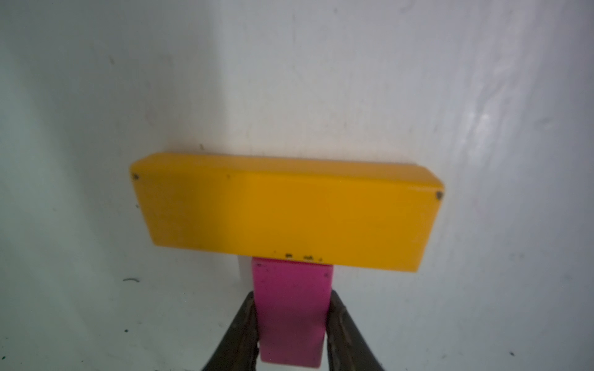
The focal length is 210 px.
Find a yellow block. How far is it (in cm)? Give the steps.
Position in the image: (343, 213)
Edge pixels: (135, 193), (433, 220)
Size in pixels = √((433 − 135)² + (220 − 193)²) = 299 px
Real size ≈ 9.0 cm
Distance = focal length × real size ÷ size in pixels = 210 × 9.0 ÷ 299 = 6.3 cm
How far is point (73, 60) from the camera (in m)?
0.066
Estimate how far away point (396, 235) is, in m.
0.061
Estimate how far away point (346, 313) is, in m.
0.078
